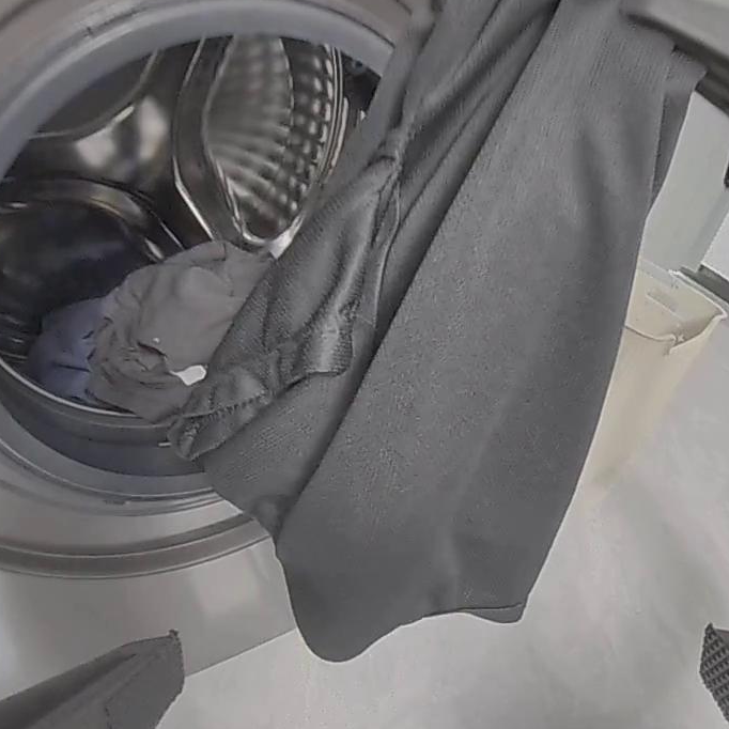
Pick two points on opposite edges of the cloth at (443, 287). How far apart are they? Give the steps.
True span ≈ 11.7 cm
Edges: (314, 210), (607, 385)
Span in pixels = √((607 - 314)² + (385 - 210)²) = 341 px
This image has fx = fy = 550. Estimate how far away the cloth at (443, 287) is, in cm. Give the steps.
Depth = focal length × true span / span in pixels = 550 × 11.7 / 341 = 18.9 cm
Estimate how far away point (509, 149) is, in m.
0.160
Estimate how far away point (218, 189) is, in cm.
54.2
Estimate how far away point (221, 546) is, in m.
0.409
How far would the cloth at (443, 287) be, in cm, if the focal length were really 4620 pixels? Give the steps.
Depth = focal length × true span / span in pixels = 4620 × 11.7 / 341 = 158.5 cm
